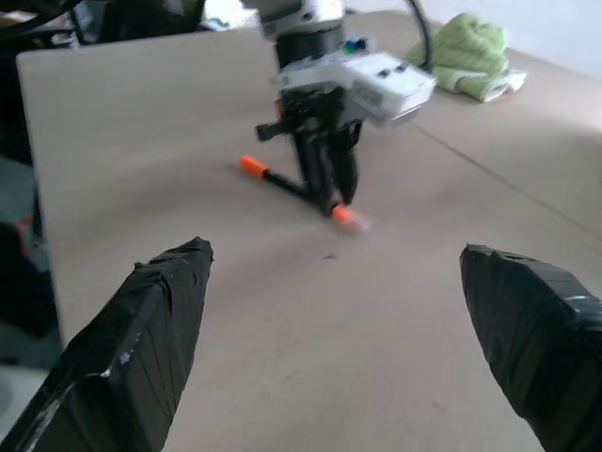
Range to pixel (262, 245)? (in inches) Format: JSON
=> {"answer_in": 11}
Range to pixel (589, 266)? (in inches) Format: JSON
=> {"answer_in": 11}
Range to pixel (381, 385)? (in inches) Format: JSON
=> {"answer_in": 8}
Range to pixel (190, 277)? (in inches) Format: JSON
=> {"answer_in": 3}
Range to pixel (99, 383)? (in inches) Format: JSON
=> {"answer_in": 2}
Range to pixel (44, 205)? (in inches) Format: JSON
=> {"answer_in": 12}
